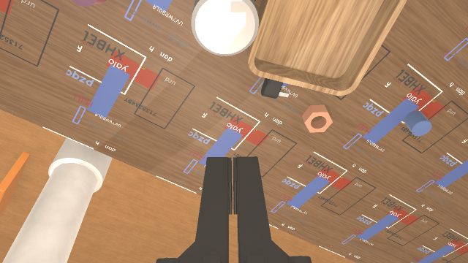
Q: lateral offset of the can at x=224, y=25 from the gripper fingers? [centimeters] Answer in a sentence.
A: In the left-right direction, the can at x=224, y=25 is displaced from the claw by 0.6 cm to the left.
Q: How far must you still advance to be level with the can at x=224, y=25? [centimeters] Answer in a sentence.
A: Ignoring sideways offset, the can at x=224, y=25 is ahead of the fingertips along the gripper's pointing direction by 20.7 cm.
Q: Does the plug at x=273, y=89 appear on the left or right relative to the tool tip? Answer in a sentence.
A: The lateral correction needed for the plug at x=273, y=89 is to the right.
